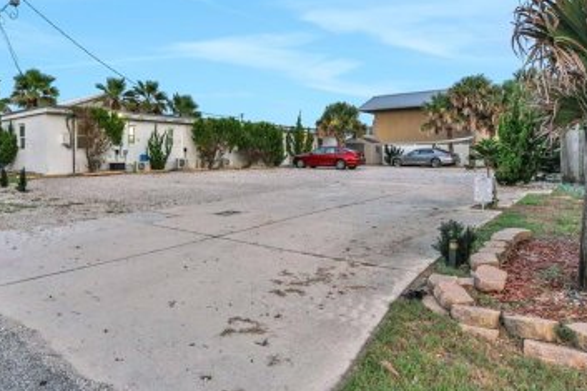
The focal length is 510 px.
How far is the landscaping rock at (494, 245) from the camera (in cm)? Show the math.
Edges: (484, 242), (508, 246)
True size ≈ 26.9 cm
Apparent size = √((508 - 484)² + (246 - 242)²) = 24 px
Depth = focal length × true size / apparent size = 510 × 26.9 / 24 = 571.6 cm
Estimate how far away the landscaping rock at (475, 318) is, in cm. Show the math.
Edges: (450, 311), (499, 320)
True size ≈ 36.9 cm
Apparent size = √((499 - 450)² + (320 - 311)²) = 50 px
Depth = focal length × true size / apparent size = 510 × 36.9 / 50 = 376.4 cm
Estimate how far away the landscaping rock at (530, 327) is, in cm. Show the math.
Edges: (502, 324), (557, 332)
True size ≈ 37.6 cm
Apparent size = √((557 - 502)² + (332 - 324)²) = 56 px
Depth = focal length × true size / apparent size = 510 × 37.6 / 56 = 342.4 cm
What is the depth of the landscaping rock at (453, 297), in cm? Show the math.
Edges: (433, 295), (470, 295)
True size ≈ 30.7 cm
Apparent size = 470 - 433 = 37 px
Depth = focal length × true size / apparent size = 510 × 30.7 / 37 = 423.2 cm
